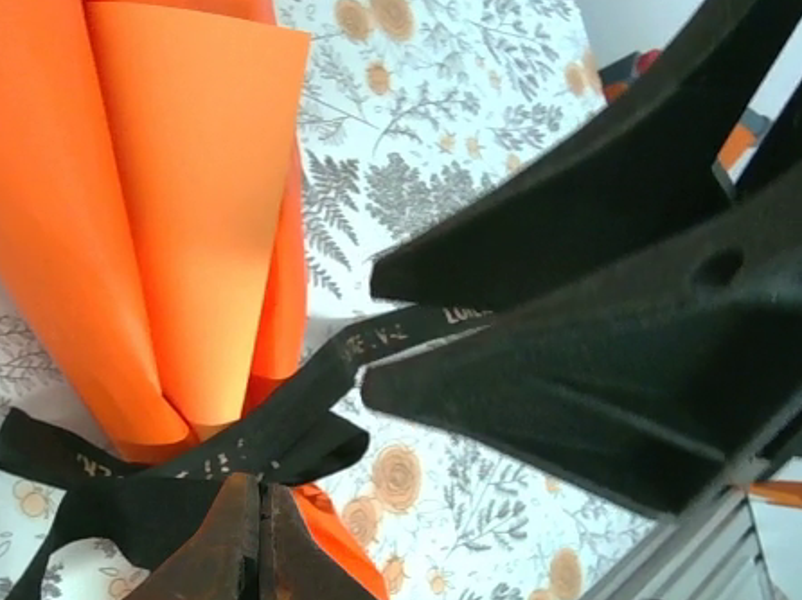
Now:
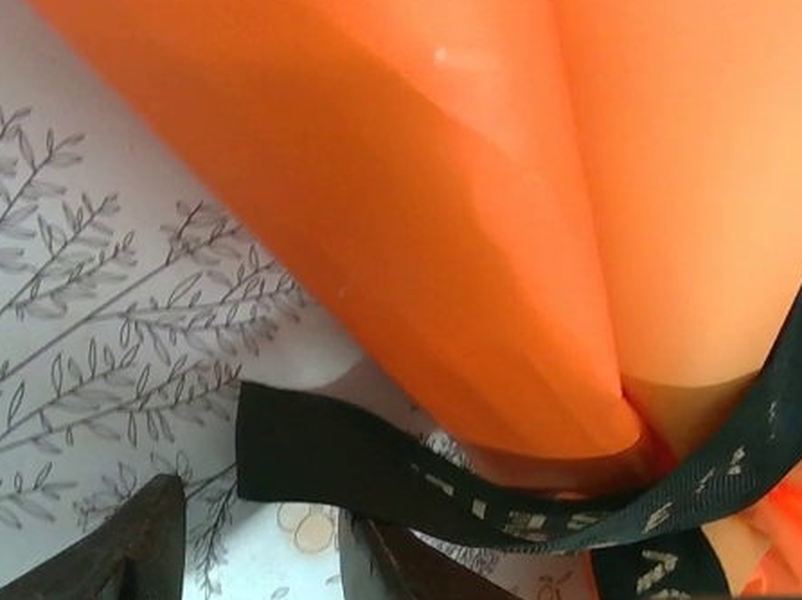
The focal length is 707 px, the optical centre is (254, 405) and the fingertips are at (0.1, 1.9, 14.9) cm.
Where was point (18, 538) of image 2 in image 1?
out of view
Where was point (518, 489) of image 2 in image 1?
[135, 463]
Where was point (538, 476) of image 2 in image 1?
[144, 455]
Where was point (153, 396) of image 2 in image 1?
out of view
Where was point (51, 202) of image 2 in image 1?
out of view
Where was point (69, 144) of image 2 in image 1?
out of view
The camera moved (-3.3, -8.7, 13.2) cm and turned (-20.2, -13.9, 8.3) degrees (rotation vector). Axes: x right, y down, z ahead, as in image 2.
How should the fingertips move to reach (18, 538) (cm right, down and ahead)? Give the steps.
Same point in image 1: out of view, so can't triangulate
Depth ≈ 14.3 cm
Right of the camera = (x - centre x) × depth / focal length = (18 - 254) × 14.3 / 707 = -4.8 cm
Down from the camera = (y - centre y) × depth / focal length = (538 - 405) × 14.3 / 707 = 2.7 cm
From the fingertips = (right, down, depth) - fingertips = (-4.8, 2.7, 14.3) - (0.1, 1.9, 14.9) = (-4.9, 0.8, -0.6) cm
Would closing now pinch that exact spot? maybe
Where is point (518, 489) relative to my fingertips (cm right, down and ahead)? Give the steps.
Same point in image 1: (135, 463)
Lens distortion: small
Corrected for the turn = (135, 463) rotated by (20.2, 13.9, -8.3) degrees = (299, 214)
Parallax in y = 214 - 489 = -275 px
Pixels from centre = 214 - 405 = -191 px
Depth = (focal length × move down - pixels from centre × move ahead) / parallax = (707 × (-8.7) - (-191) × 13.2) / (-275) = (-6150.9 - (-2521.2)) / (-275) = -3629.7 / (-275) = 13.2 cm
Right of the camera = (x - centre x) × depth / focal length = (518 - 254) × 13.2 / 707 = 4.9 cm
Down from the camera = (y - centre y) × depth / focal length = (489 - 405) × 13.2 / 707 = 1.6 cm
From the fingertips = (right, down, depth) - fingertips = (4.9, 1.6, 13.2) - (0.1, 1.9, 14.9) = (4.8, -0.3, -1.7) cm
Would closing now pinch that exact spot? maybe
